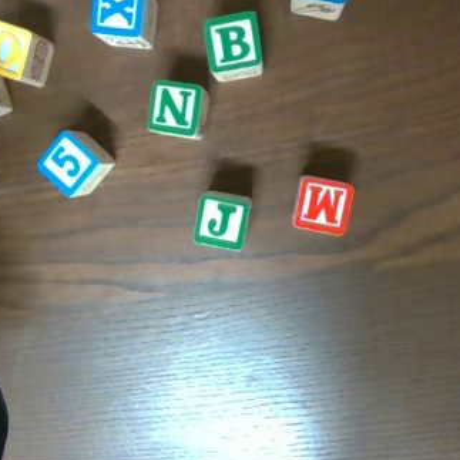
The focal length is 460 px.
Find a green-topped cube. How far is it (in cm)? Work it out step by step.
Location: (180, 100)
Edge pixels: (149, 104), (205, 114)
Span in the image = √((205 − 149)² + (114 − 104)²) = 57 px
Actual span ≈ 3.3 cm
Distance = focal length × actual span ÷ span in the image = 460 × 3.3 ÷ 57 = 26.6 cm
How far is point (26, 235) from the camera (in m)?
0.321
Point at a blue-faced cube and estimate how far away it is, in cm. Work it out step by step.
Location: (123, 14)
Edge pixels: (91, 11), (155, 17)
Span in the image = √((155 − 91)² + (17 − 11)²) = 64 px
Actual span ≈ 3.7 cm
Distance = focal length × actual span ÷ span in the image = 460 × 3.7 ÷ 64 = 26.6 cm
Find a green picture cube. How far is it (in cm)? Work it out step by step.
Location: (231, 32)
Edge pixels: (208, 51), (260, 43)
Span in the image = √((260 − 208)² + (51 − 43)²) = 53 px
Actual span ≈ 3.0 cm
Distance = focal length × actual span ÷ span in the image = 460 × 3.0 ÷ 53 = 26.0 cm
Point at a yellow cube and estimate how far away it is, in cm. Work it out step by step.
Location: (16, 50)
Edge pixels: (7, 78), (23, 29)
Span in the image = √((23 − 7)² + (78 − 29)²) = 52 px
Actual span ≈ 3.0 cm
Distance = focal length × actual span ÷ span in the image = 460 × 3.0 ÷ 52 = 26.5 cm
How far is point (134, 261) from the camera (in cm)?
31.6
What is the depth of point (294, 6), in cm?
27.1
